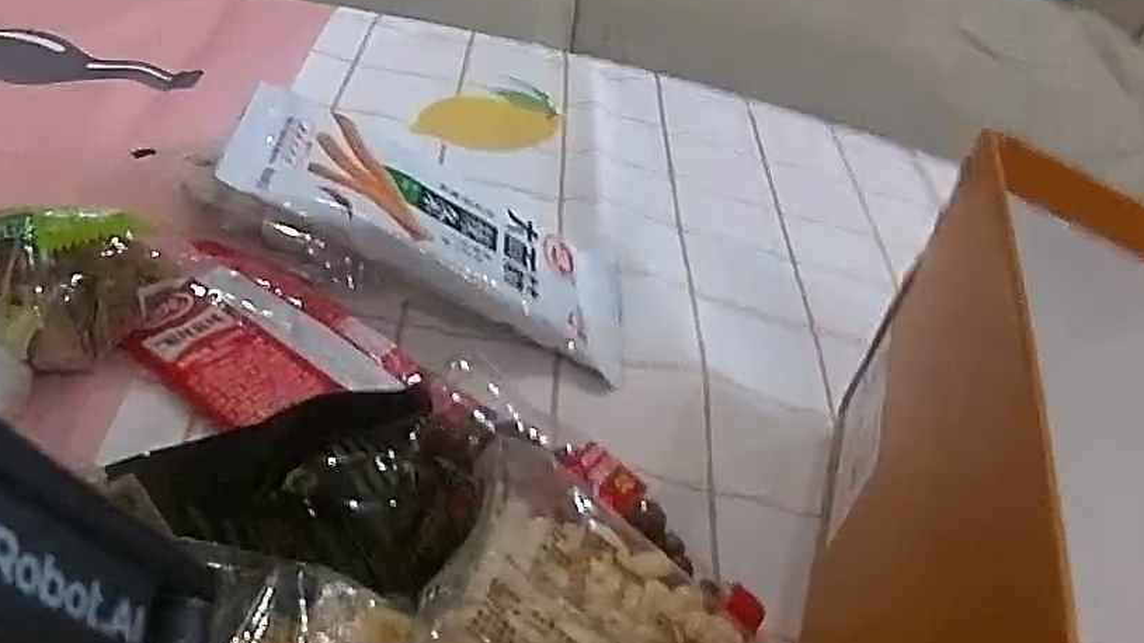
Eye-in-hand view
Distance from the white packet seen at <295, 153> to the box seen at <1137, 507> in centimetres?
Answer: roughly 29.2 centimeters
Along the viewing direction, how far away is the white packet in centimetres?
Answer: It's about 30.1 centimeters away.
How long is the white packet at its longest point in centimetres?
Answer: It measures roughly 13.8 centimeters.
